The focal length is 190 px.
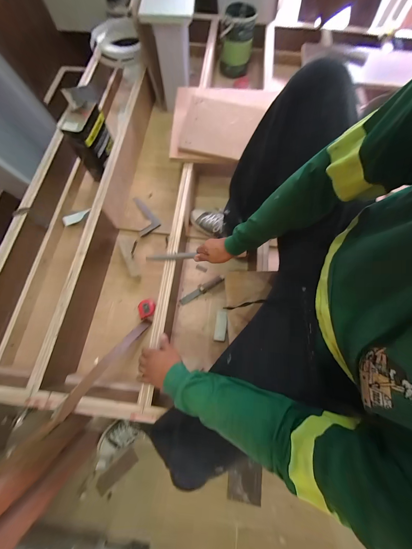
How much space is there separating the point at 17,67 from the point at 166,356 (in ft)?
5.63

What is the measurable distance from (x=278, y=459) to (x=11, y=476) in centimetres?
78.8

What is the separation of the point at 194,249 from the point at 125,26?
0.99 m

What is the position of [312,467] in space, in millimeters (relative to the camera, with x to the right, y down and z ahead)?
(135, 245, 242)

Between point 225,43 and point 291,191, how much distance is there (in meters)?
1.15

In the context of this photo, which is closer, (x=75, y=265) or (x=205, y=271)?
(x=75, y=265)

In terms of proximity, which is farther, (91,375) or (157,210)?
(157,210)

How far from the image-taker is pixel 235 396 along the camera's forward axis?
1.188 ft

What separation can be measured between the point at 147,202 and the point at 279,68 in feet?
3.67

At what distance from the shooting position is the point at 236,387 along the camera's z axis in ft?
1.29

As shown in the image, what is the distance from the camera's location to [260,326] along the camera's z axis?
0.45m

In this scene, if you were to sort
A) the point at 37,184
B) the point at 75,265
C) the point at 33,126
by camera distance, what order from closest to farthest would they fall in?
the point at 75,265
the point at 37,184
the point at 33,126

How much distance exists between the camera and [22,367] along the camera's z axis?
23.91 inches

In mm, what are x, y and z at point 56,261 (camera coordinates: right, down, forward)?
(-588, -48, 759)

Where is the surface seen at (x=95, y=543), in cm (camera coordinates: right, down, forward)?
(-37.4, 91.5, 65.1)

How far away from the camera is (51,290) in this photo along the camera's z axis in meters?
0.75

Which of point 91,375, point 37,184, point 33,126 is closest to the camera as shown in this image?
point 91,375

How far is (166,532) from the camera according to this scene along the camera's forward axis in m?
0.70

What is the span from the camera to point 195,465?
1.252 feet

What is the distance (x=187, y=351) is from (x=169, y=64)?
1.44 metres

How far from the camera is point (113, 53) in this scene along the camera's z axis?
83.6 centimetres

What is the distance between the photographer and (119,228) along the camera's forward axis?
794mm

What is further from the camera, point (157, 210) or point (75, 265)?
point (157, 210)
